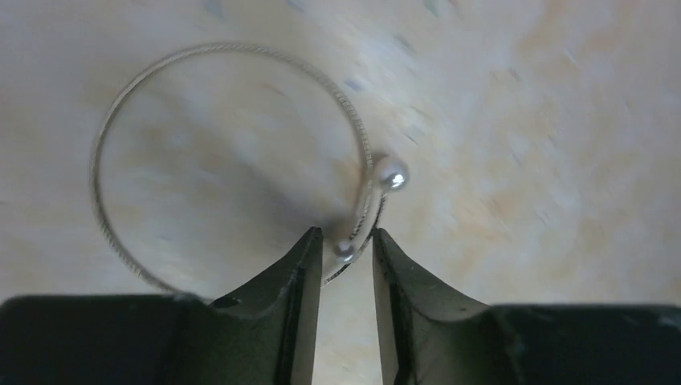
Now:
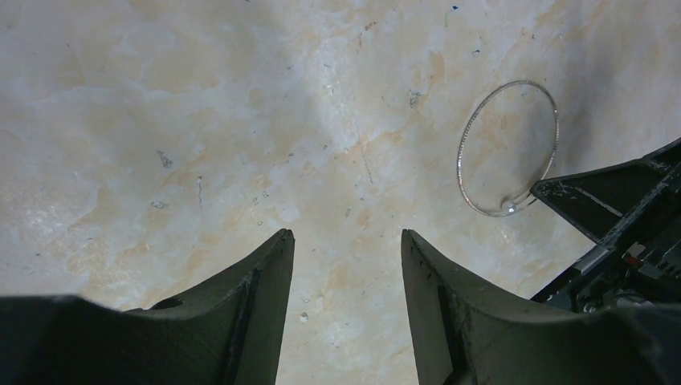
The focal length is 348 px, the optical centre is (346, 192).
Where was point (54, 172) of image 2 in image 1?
out of view
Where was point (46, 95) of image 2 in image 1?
out of view
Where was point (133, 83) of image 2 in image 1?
out of view
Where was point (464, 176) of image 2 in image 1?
hidden
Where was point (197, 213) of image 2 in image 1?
out of view
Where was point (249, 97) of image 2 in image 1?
hidden
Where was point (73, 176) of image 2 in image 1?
out of view
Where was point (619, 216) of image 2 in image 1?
out of view
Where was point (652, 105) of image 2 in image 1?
out of view
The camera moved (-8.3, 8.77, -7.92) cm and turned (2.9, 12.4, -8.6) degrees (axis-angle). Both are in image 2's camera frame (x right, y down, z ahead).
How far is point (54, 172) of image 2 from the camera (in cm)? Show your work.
Same point in image 1: out of view, so can't triangulate
Depth ≈ 16.3 cm
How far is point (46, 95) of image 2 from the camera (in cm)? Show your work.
Same point in image 1: out of view, so can't triangulate
Depth ≈ 15.3 cm
